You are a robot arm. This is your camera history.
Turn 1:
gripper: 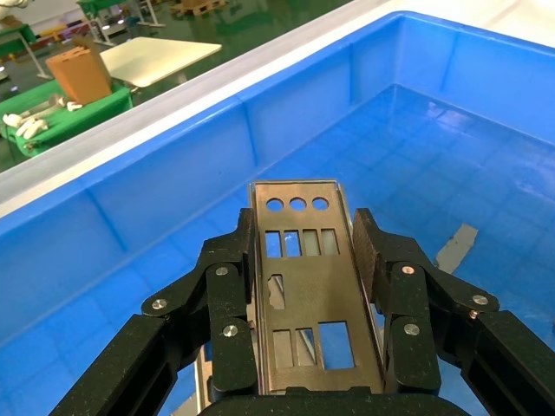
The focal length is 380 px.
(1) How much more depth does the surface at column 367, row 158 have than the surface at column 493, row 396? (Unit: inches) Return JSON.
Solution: {"estimate_in": 8.8}
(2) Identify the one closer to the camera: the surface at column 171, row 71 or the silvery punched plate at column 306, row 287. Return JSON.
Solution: {"estimate": "silvery punched plate at column 306, row 287"}
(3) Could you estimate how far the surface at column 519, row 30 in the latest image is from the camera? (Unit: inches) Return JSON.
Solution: {"estimate_in": 18.4}
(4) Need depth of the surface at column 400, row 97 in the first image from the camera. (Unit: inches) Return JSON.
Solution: {"estimate_in": 14.5}
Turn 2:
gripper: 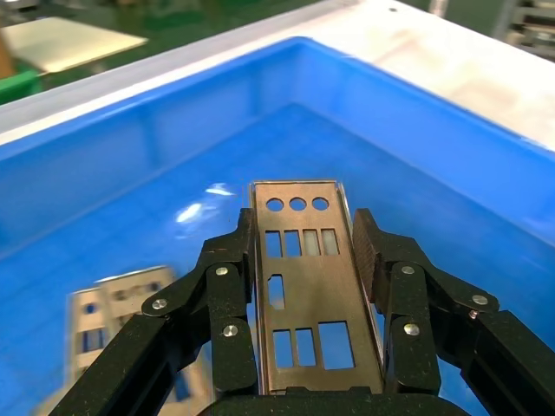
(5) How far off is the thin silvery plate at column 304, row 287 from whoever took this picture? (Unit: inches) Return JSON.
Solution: {"estimate_in": 6.0}
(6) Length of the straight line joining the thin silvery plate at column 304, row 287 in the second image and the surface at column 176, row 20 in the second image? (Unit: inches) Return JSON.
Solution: {"estimate_in": 133.3}
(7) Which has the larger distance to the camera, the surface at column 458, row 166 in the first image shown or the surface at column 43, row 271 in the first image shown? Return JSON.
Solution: {"estimate": "surface at column 458, row 166 in the first image shown"}
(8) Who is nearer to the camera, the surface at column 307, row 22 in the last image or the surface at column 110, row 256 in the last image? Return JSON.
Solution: {"estimate": "surface at column 110, row 256 in the last image"}
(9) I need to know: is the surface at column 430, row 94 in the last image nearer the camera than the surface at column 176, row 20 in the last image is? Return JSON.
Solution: {"estimate": true}
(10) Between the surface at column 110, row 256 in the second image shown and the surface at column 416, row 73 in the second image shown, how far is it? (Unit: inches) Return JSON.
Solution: {"estimate_in": 18.4}
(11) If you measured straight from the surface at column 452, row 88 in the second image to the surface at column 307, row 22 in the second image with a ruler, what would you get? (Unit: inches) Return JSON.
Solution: {"estimate_in": 9.9}
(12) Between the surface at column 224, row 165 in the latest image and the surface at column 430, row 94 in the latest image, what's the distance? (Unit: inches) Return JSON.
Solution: {"estimate_in": 7.5}
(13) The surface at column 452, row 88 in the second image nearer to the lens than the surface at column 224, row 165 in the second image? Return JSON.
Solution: {"estimate": false}
